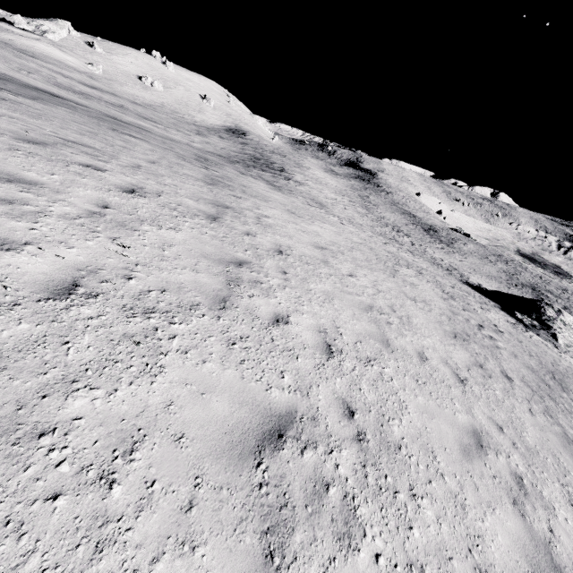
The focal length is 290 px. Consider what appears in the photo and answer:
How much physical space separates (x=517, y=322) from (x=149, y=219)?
25847 millimetres

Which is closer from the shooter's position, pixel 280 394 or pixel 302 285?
pixel 280 394

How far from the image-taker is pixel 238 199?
39.0ft

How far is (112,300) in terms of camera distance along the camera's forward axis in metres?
3.85

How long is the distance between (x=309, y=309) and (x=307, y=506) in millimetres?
4021

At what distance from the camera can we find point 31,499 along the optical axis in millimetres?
1984

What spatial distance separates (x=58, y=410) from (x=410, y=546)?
370cm

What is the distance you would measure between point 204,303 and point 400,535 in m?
3.89

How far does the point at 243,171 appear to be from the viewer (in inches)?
937

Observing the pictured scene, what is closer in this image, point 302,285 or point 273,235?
point 302,285

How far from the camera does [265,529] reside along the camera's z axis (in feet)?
8.20

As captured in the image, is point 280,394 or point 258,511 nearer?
point 258,511

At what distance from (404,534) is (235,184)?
565 inches

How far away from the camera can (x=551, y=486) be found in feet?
16.9

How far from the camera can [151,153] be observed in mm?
11539

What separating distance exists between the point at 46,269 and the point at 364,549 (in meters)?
4.88

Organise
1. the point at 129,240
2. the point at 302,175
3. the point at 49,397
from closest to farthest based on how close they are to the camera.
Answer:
the point at 49,397 < the point at 129,240 < the point at 302,175

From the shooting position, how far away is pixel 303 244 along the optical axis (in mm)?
10773

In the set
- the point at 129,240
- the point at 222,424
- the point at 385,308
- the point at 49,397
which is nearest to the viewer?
the point at 49,397

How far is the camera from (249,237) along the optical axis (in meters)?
8.51

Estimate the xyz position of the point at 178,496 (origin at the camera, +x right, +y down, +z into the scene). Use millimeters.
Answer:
(-904, 1759, 2400)

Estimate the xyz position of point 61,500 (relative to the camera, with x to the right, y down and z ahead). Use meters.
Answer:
(-1.61, 1.53, 2.04)

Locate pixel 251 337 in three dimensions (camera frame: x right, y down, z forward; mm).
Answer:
(-571, 817, 4629)
